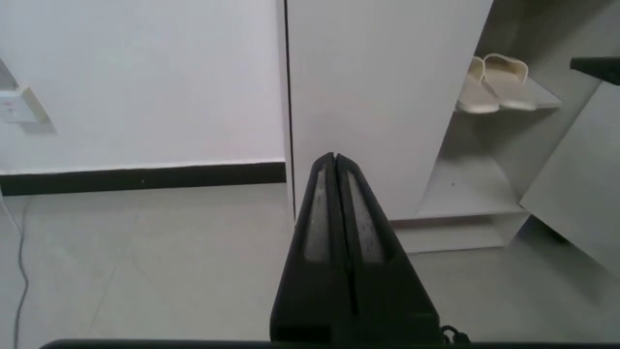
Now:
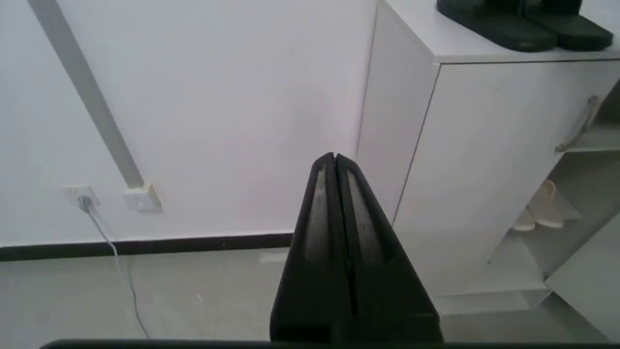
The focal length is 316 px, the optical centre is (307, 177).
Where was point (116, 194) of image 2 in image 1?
out of view
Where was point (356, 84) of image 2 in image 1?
out of view
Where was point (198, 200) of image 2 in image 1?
[93, 114]
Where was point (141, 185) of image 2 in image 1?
[14, 87]
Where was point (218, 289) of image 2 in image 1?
[126, 229]
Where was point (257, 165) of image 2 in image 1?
[153, 59]
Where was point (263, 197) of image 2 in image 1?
[173, 110]
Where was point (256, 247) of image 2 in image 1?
[178, 185]
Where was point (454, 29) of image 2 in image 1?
out of view
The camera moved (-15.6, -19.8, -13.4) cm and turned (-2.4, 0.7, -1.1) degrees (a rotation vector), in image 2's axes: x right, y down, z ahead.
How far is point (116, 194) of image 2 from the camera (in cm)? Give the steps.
In image 1: out of view, so can't triangulate
Depth ≈ 66.9 cm
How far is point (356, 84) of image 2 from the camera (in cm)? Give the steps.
In image 1: out of view, so can't triangulate
Depth ≈ 54.4 cm
